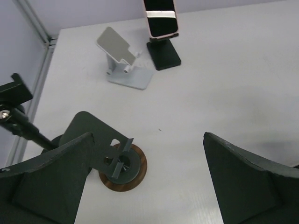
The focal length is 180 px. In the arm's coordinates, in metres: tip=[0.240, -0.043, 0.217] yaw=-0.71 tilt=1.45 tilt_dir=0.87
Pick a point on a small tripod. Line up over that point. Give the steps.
Small tripod: at (14, 93)
Where the gripper would land: (161, 187)
Offset right in the image ≈ -0.185 m
Offset up in the image ≈ 0.088 m
Image right, in the arm's axes = (cos(yaw), sin(yaw)) = (cos(-0.71), sin(-0.71)) = (0.758, -0.652)
Image up, in the arm's axes = (-sin(yaw), cos(yaw)) = (0.652, 0.758)
Move = offset right × image right + offset up × image up = -0.185 × (0.758, -0.652) + 0.088 × (0.652, 0.758) = (-0.083, 0.187) m
Target = tip + move = (0.240, -0.043) + (-0.083, 0.187) = (0.157, 0.144) m
Length of the move = √((-0.083)² + 0.187²) = 0.205 m
Lined up before the move (within 0.02 m)? 0.205 ≥ 0.02, so no
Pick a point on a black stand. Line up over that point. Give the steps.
Black stand: at (163, 54)
Where the gripper would land: (161, 187)
Offset right in the image ≈ 0.017 m
Offset up in the image ≈ 0.343 m
Image right, in the arm's axes = (cos(yaw), sin(yaw)) = (cos(-0.71), sin(-0.71)) = (0.758, -0.652)
Image up, in the arm's axes = (-sin(yaw), cos(yaw)) = (0.652, 0.758)
Move = offset right × image right + offset up × image up = 0.017 × (0.758, -0.652) + 0.343 × (0.652, 0.758) = (0.237, 0.249) m
Target = tip + move = (0.240, -0.043) + (0.237, 0.249) = (0.477, 0.206) m
Length of the move = √(0.237² + 0.249²) = 0.344 m
Lined up before the move (within 0.02 m)? 0.344 ≥ 0.02, so no
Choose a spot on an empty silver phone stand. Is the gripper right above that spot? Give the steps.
Empty silver phone stand: at (122, 58)
Where the gripper would land: (161, 187)
Offset right in the image ≈ -0.075 m
Offset up in the image ≈ 0.259 m
Image right, in the arm's axes = (cos(yaw), sin(yaw)) = (cos(-0.71), sin(-0.71)) = (0.758, -0.652)
Image up, in the arm's axes = (-sin(yaw), cos(yaw)) = (0.652, 0.758)
Move = offset right × image right + offset up × image up = -0.075 × (0.758, -0.652) + 0.259 × (0.652, 0.758) = (0.112, 0.245) m
Target = tip + move = (0.240, -0.043) + (0.112, 0.245) = (0.352, 0.202) m
Length of the move = √(0.112² + 0.245²) = 0.269 m
Lined up (within 0.02 m)? 0.269 ≥ 0.02, so no
